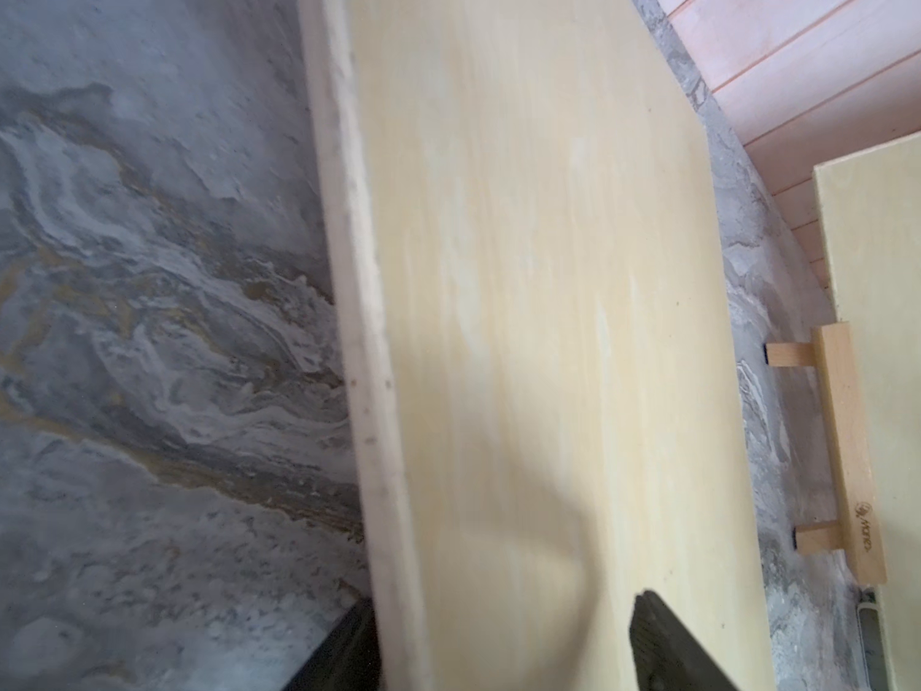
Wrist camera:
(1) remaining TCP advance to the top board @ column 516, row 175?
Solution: 5.3 centimeters
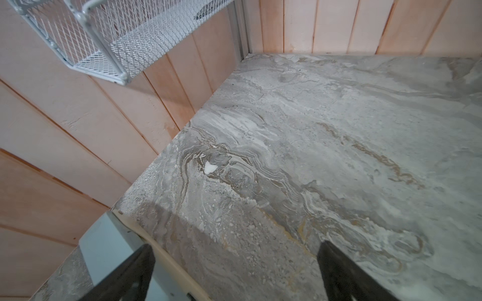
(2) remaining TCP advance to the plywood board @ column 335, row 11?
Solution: 31.9 centimeters
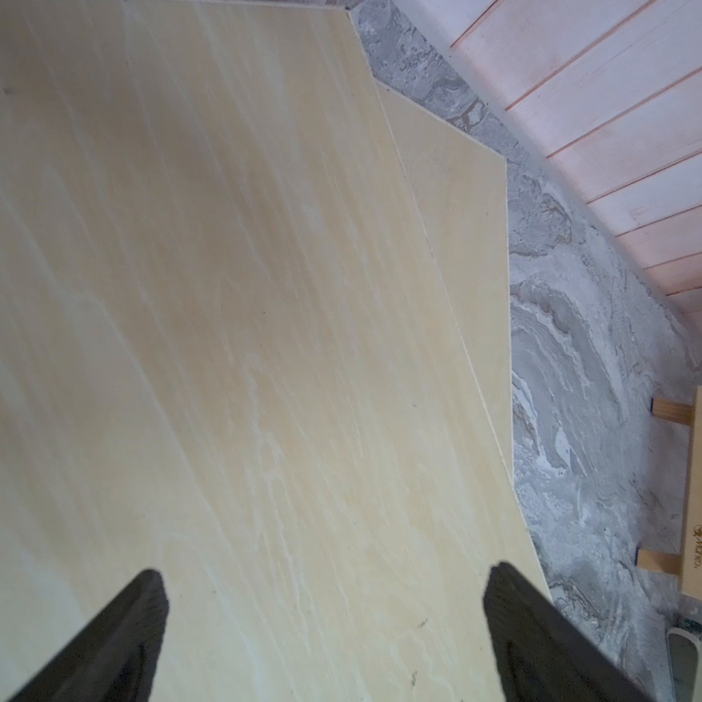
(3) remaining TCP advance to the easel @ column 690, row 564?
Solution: 17.5 centimeters
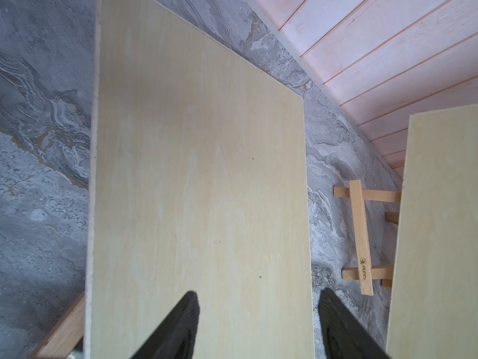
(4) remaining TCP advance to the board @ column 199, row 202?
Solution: 10.7 centimeters
